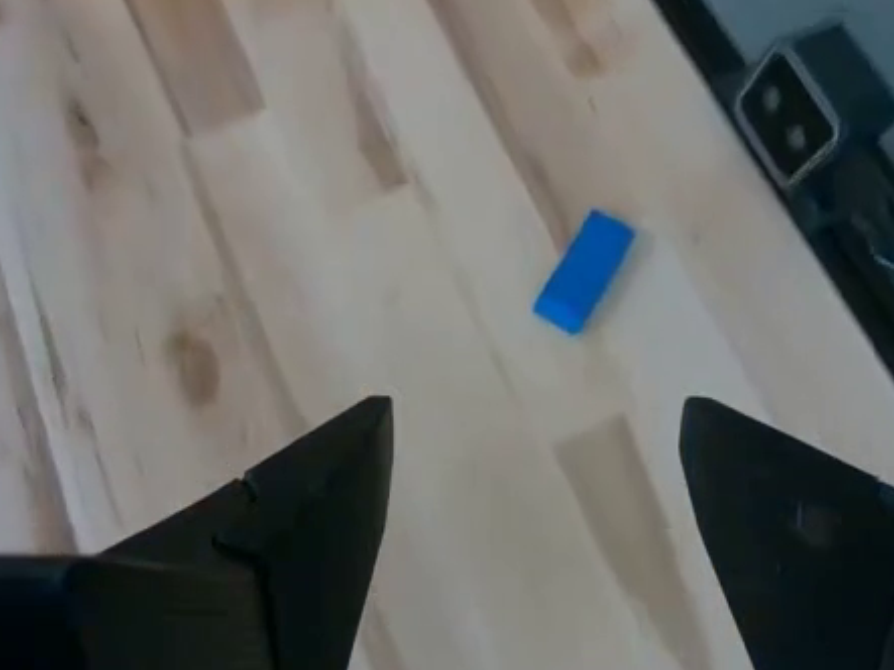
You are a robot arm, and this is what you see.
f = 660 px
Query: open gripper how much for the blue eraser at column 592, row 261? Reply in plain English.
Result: Around 2.1 cm, I'd say.
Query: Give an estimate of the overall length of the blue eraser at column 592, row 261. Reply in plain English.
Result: About 5.0 cm.
